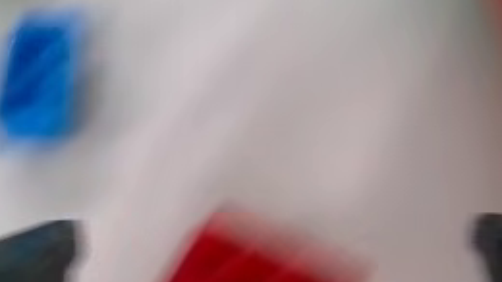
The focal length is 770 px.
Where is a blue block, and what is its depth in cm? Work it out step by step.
Position in the image: (37, 105)
Endpoints: (1, 74), (82, 76)
Apparent span = √((82 - 1)² + (76 - 74)²) = 81 px
Physical span ≈ 1.9 cm
Depth = focal length × physical span / apparent span = 770 × 1.9 / 81 = 18.1 cm
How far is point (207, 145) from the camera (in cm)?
18.2
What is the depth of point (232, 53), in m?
0.198
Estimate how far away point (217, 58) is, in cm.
19.8
